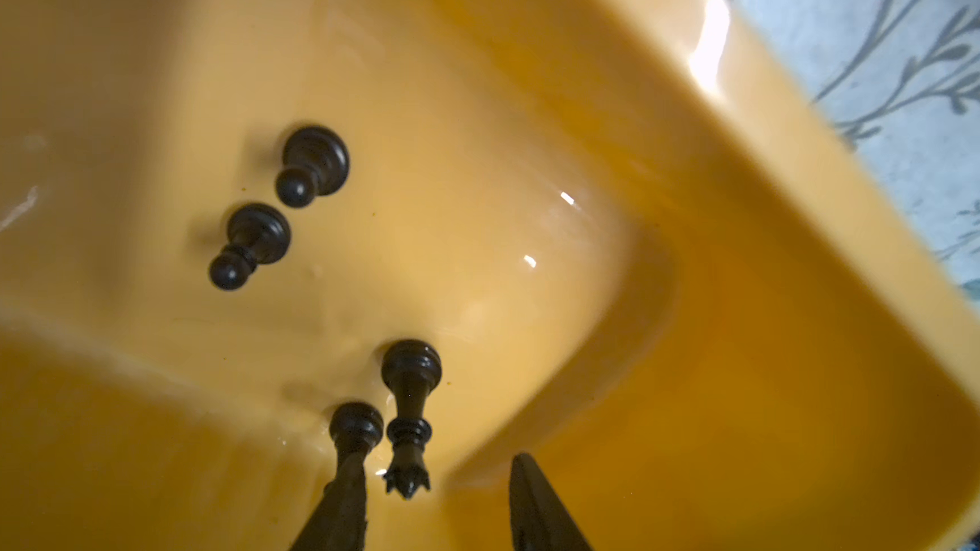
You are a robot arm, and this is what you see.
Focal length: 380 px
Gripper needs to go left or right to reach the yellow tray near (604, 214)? Right
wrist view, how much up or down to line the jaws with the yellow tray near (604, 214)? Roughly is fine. Up by 0.05 metres
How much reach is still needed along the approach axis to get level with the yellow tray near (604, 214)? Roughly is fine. 0.04 metres
